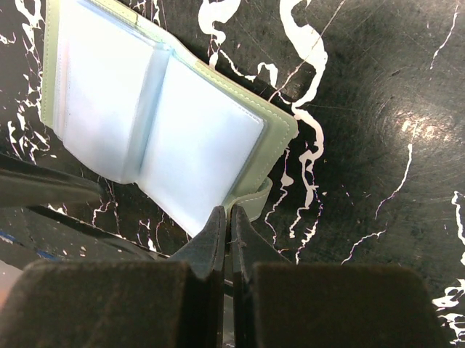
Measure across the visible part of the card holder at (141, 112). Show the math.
Actual span ≈ 16.0 cm
Edge pixels: (45, 45), (268, 192)
Apparent span = √((268 - 45)² + (192 - 45)²) = 267 px
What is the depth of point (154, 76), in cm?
14.4
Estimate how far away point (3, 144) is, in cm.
24.9
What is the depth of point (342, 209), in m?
0.157
